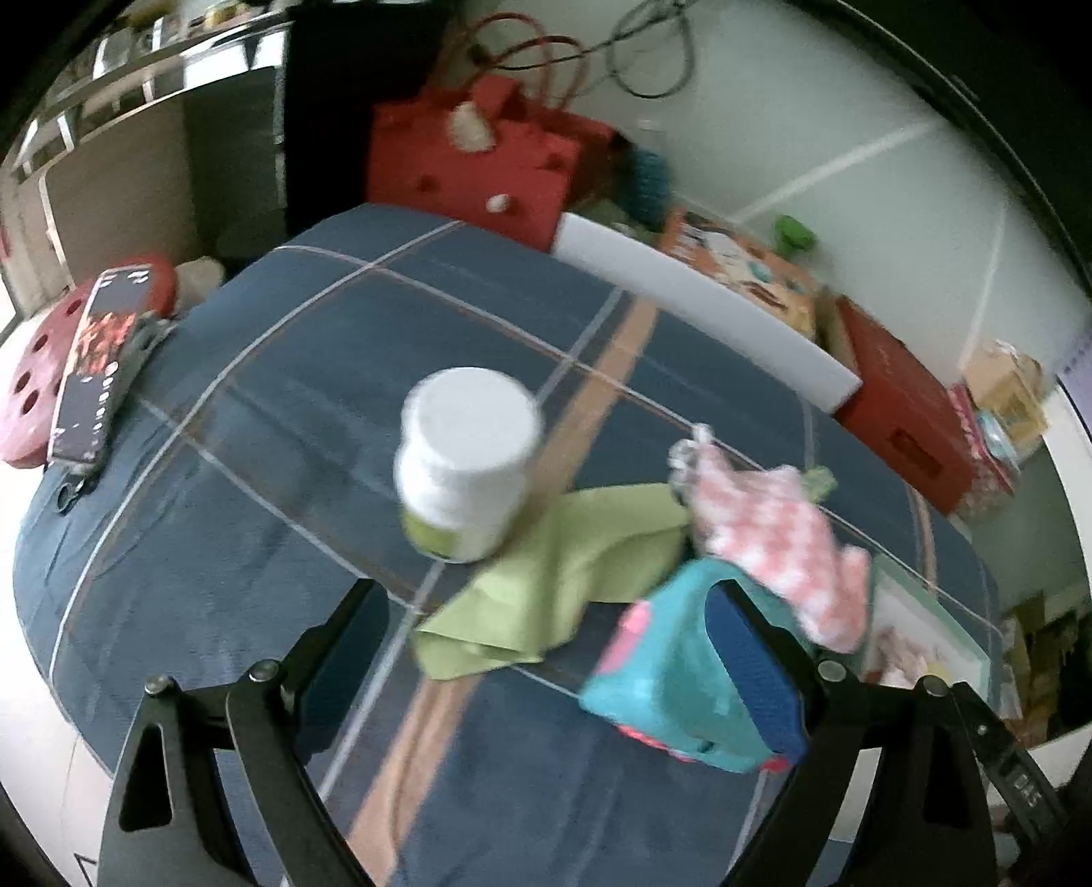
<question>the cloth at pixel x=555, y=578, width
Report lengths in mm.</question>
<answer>Around 59 mm across.</answer>
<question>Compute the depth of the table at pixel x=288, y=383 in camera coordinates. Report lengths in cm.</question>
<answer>Estimated at 24.7 cm.</answer>
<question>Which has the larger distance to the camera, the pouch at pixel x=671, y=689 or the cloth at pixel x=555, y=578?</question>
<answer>The cloth, it's more distant.</answer>
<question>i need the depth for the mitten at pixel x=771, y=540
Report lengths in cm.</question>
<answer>16.1 cm or so.</answer>
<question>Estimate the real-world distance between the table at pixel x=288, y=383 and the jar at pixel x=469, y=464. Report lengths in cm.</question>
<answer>Around 19.0 cm, point to point.</answer>
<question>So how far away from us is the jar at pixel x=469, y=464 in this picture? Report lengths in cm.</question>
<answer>14.6 cm or so.</answer>
